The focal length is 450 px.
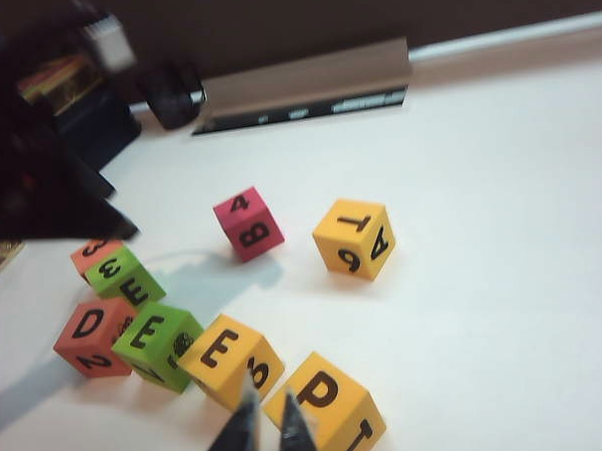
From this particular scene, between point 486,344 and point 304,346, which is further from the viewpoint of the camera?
point 304,346

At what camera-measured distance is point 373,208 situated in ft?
1.306

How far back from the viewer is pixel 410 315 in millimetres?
362

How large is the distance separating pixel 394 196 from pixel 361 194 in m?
0.040

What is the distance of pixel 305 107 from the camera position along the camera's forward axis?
716 mm

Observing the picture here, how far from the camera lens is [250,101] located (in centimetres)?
79.9

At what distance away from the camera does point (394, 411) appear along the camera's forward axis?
0.310m

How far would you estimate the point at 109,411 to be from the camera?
39.5 cm

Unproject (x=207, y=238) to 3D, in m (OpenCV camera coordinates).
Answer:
(-0.111, 0.016, 0.538)

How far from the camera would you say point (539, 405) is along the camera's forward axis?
11.04 inches

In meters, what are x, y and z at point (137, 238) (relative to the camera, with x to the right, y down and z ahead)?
(-0.211, 0.017, 0.591)

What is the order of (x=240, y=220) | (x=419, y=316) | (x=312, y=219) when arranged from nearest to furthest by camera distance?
(x=419, y=316)
(x=240, y=220)
(x=312, y=219)

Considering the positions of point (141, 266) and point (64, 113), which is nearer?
point (141, 266)

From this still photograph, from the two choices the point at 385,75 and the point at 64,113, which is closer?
the point at 385,75

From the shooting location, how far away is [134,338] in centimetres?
37.9

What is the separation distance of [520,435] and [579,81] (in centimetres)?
42.9

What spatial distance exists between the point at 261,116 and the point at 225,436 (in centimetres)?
70.4

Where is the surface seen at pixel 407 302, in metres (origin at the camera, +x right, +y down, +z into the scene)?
(0.088, 0.064, 0.372)

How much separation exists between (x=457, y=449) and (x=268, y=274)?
0.776 feet

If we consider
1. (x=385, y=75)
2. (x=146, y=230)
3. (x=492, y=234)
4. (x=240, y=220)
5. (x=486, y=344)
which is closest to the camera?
(x=486, y=344)

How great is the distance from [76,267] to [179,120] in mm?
412

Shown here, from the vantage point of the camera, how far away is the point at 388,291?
38.8 centimetres

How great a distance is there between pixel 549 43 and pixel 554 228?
1.192ft
